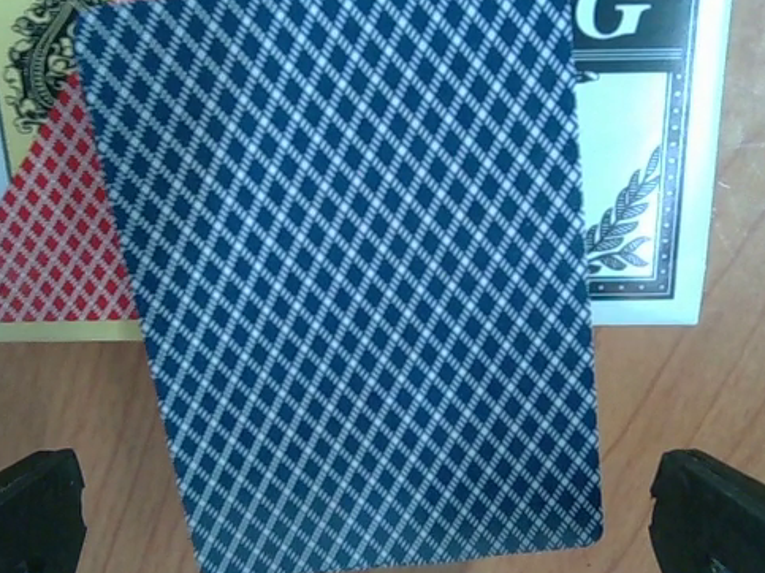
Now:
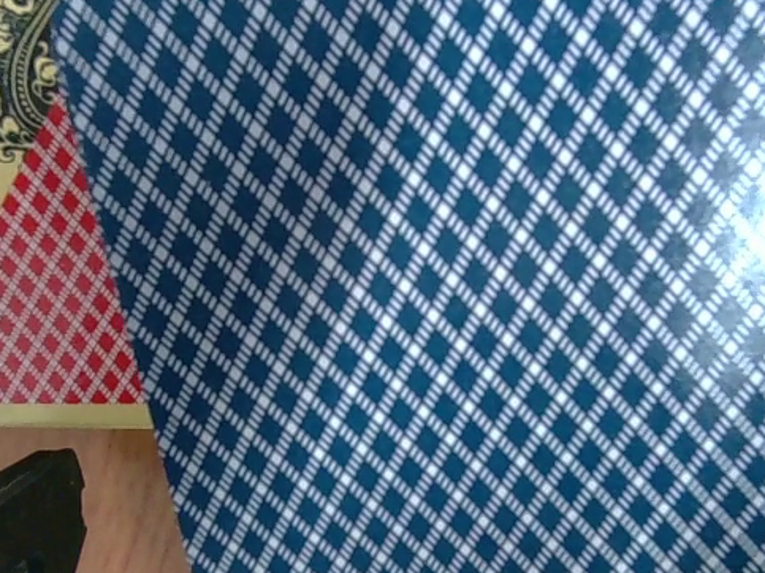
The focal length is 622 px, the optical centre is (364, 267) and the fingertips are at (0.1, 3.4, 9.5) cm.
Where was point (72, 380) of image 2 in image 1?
[71, 302]
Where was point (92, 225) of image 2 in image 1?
[91, 180]
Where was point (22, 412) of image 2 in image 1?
[32, 329]
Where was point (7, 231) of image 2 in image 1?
[23, 186]
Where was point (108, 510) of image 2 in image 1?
[94, 426]
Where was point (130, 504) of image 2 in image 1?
[112, 420]
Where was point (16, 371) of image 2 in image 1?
[27, 295]
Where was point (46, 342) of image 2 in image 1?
[52, 273]
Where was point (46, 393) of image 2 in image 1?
[51, 313]
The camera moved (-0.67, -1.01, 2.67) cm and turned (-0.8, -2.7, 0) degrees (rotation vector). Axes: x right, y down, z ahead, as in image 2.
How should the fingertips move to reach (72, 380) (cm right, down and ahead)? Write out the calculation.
Match in image 1: (71, 302)
Lens distortion: small
Corrected for the turn = (71, 302) rotated by (0.8, 2.7, 0) degrees = (106, 293)
Shift in y = 293 - 380 = -87 px
Pixels from centre = 293 - 267 = 26 px
Depth = (focal length * move down - pixels from centre * move ahead) / shift = (622 * (-1.01) - 26 * 2.67) / (-87) = (-628.22 - 69.42) / (-87) = -697.64 / (-87) = 8.0 cm
Right of the camera = (x - centre x) * depth / focal length = (72 - 364) * 8.0 / 622 = -3.8 cm
Down from the camera = (y - centre y) * depth / focal length = (380 - 267) * 8.0 / 622 = 1.5 cm
From the fingertips = (right, down, depth) - fingertips = (-3.8, 1.5, 8.0) - (0.1, 3.4, 9.5) = (-3.9, -1.9, -1.5) cm
If I closed now, would that point be between the fingertips? no
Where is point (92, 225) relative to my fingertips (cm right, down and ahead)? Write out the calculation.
Match in image 1: (91, 180)
Lens distortion: small
Corrected for the turn = (91, 180) rotated by (0.8, 2.7, 0) degrees = (125, 173)
Shift in y = 173 - 225 = -52 px
Pixels from centre = 173 - 267 = -94 px
Depth = (focal length * move down - pixels from centre * move ahead) / shift = (622 * (-1.01) - (-94) * 2.67) / (-52) = (-628.22 - (-250.98)) / (-52) = -377.24 / (-52) = 7.3 cm
Right of the camera = (x - centre x) * depth / focal length = (92 - 364) * 7.3 / 622 = -3.2 cm
Down from the camera = (y - centre y) * depth / focal length = (225 - 267) * 7.3 / 622 = -0.5 cm
From the fingertips = (right, down, depth) - fingertips = (-3.2, -0.5, 7.3) - (0.1, 3.4, 9.5) = (-3.3, -3.9, -2.2) cm
If I closed now, would that point be between the fingertips? no
